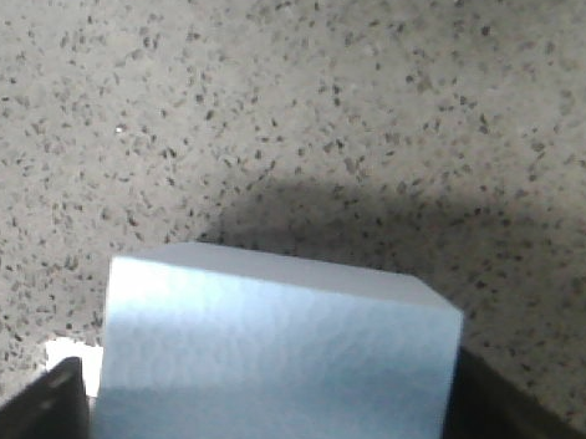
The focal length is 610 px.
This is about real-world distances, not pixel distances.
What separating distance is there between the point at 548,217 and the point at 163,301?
4.15 inches

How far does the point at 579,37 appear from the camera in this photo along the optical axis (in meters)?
0.16

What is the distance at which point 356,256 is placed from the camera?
16.0 centimetres

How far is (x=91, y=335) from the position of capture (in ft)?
0.54

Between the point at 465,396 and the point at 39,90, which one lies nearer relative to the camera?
the point at 465,396

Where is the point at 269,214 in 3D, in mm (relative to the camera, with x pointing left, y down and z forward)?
(6, -1, 162)

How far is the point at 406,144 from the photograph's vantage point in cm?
16.0

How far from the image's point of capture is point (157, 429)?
96mm

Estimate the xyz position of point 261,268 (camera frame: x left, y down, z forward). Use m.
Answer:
(0.006, 0.009, 0.116)

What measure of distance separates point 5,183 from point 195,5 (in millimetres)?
71

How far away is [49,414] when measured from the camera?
0.09 m

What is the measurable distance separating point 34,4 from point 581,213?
153 millimetres

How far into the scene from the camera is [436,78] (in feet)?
0.52

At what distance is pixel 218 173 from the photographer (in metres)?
0.16

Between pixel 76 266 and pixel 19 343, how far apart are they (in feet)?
0.09

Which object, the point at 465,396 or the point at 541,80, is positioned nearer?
the point at 465,396

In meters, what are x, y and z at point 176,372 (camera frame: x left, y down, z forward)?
(0.019, 0.024, 0.096)

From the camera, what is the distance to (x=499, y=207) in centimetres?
15.9

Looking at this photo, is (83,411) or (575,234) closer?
(83,411)

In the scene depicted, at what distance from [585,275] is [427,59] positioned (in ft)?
0.22

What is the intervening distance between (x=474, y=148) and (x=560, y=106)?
0.075ft
